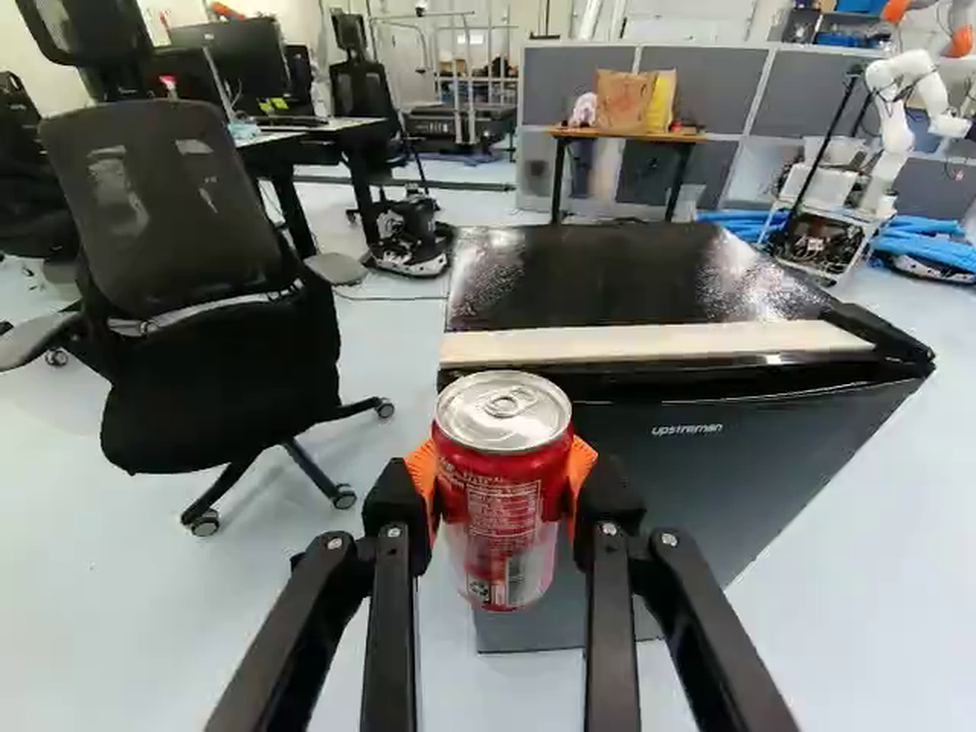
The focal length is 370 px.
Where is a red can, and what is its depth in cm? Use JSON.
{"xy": [504, 430], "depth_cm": 14.3}
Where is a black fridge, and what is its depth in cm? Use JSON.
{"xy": [740, 382], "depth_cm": 34.2}
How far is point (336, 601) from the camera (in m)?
0.113
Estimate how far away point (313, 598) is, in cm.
10.3
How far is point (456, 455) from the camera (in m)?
0.140
